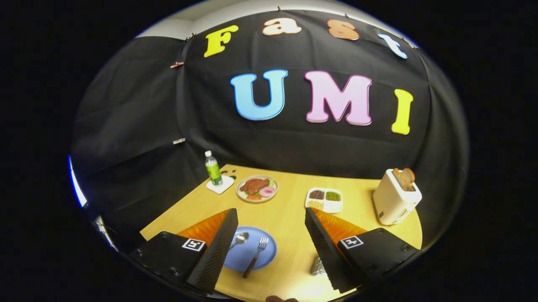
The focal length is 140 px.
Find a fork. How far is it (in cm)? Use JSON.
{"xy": [264, 239], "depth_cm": 36.4}
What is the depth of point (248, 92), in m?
0.70
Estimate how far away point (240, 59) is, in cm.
61.7
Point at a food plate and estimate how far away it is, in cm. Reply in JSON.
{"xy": [264, 194], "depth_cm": 60.8}
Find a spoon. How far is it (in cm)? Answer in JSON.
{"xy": [241, 238], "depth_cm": 36.7}
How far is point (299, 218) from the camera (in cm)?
46.1
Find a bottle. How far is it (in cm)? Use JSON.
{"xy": [212, 166], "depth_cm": 63.8}
